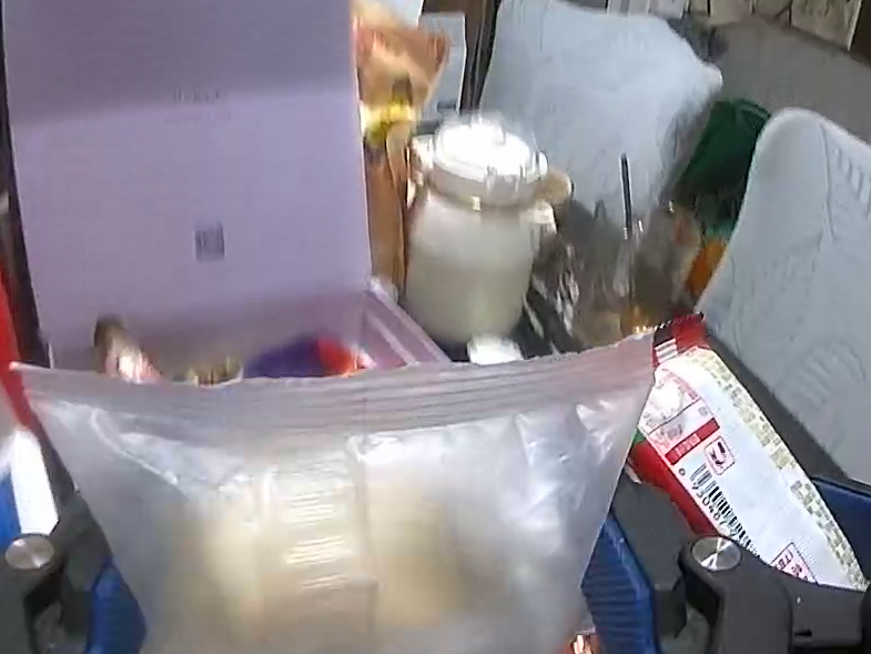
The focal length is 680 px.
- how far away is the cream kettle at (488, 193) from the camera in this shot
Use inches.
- It's roughly 17.4 inches from the lens.
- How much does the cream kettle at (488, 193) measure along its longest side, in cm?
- 15.8 centimetres, roughly.
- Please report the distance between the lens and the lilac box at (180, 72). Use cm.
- About 38.8 centimetres from the camera.
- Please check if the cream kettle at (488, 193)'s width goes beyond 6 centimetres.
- Yes
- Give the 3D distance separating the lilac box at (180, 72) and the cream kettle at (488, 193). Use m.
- About 0.211 metres, straight-line.
